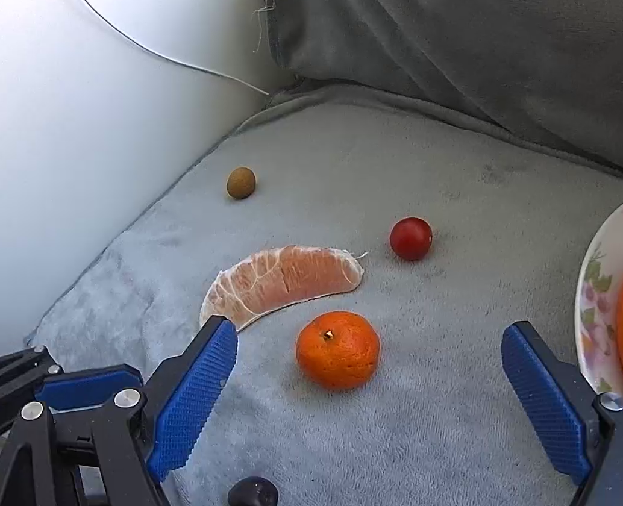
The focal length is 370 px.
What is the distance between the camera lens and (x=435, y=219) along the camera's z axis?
0.227 m

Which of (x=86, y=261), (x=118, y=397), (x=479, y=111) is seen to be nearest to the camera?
(x=118, y=397)

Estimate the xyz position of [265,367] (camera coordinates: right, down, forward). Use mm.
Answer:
(-28, 65, 206)

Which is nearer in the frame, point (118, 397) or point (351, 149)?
point (118, 397)

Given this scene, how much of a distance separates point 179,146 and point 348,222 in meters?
0.243

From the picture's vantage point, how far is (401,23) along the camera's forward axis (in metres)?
0.241

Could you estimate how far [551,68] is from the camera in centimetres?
17.9

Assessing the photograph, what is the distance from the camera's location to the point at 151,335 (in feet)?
0.811

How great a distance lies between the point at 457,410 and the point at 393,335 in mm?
54

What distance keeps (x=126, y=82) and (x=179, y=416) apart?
0.359 metres

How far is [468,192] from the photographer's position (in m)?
0.230

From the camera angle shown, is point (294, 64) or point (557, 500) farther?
point (294, 64)

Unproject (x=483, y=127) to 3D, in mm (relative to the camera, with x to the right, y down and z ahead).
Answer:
(138, -102, 266)

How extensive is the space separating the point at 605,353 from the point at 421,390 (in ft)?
0.287

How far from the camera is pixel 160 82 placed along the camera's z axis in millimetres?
345

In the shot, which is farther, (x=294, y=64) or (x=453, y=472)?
(x=294, y=64)

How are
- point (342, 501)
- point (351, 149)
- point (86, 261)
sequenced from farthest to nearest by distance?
point (86, 261) → point (351, 149) → point (342, 501)

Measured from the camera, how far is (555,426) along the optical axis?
6.6cm

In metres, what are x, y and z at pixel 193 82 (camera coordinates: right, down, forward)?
(-0.137, -0.185, 0.369)

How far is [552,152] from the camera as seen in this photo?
225mm

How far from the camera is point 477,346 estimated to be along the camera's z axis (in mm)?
167

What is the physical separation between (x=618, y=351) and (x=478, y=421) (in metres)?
0.071

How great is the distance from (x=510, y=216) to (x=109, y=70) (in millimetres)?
381
